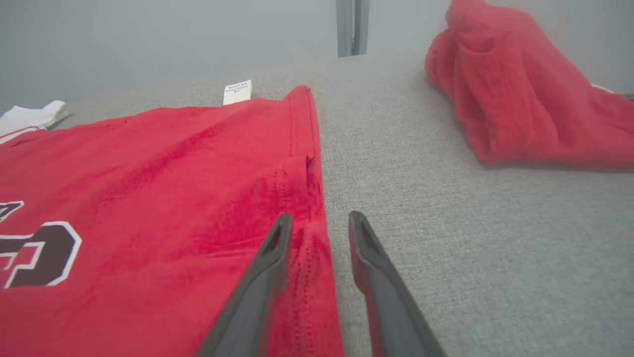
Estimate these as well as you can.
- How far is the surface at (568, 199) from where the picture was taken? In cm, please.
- Depth: 14.1 cm.
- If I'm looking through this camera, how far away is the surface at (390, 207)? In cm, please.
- About 14.4 cm.
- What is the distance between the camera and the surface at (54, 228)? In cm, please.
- 14.2 cm from the camera.
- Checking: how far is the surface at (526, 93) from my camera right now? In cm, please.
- Somewhere near 13.8 cm.
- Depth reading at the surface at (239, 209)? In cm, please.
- Around 13.9 cm.
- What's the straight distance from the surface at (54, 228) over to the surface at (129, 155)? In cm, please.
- Best guess: 6.6 cm.
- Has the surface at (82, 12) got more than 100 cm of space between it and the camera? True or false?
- False
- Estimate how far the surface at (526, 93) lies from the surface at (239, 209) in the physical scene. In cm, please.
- Straight line: 18.0 cm.
